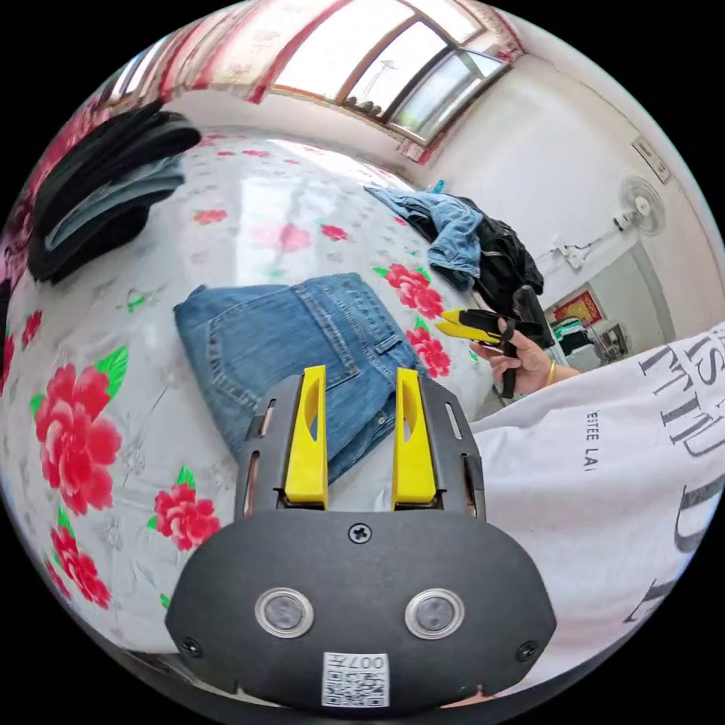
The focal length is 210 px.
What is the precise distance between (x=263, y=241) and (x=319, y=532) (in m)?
0.49

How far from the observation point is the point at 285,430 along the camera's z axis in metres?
0.08

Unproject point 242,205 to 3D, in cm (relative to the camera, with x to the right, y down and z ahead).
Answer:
(-31.4, -41.5, 39.2)

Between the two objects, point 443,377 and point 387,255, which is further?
point 387,255

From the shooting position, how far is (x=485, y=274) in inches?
29.26

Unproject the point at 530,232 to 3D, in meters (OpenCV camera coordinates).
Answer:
(1.467, -1.205, 1.298)

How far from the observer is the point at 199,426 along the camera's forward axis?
0.630ft

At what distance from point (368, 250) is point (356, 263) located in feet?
0.33

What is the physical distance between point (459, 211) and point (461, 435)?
0.99 m

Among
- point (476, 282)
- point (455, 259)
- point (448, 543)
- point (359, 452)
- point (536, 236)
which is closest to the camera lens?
point (448, 543)

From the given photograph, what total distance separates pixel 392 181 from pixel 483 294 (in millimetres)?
1341

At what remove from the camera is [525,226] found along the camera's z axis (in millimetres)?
1307

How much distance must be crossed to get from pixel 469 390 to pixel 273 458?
19.21 inches

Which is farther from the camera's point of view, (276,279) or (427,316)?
(427,316)

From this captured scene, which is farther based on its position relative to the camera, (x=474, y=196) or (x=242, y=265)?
(x=474, y=196)

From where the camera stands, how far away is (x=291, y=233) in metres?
0.42

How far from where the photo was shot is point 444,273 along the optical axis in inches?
27.66

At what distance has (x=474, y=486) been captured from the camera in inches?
2.47

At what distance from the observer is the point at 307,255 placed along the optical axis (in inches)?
16.13

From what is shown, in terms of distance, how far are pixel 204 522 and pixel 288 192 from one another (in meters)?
0.81

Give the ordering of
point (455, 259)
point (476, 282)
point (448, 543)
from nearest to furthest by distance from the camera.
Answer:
point (448, 543), point (455, 259), point (476, 282)

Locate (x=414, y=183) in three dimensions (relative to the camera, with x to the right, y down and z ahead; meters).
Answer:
(0.536, -2.003, 1.755)

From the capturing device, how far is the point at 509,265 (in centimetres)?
68.0
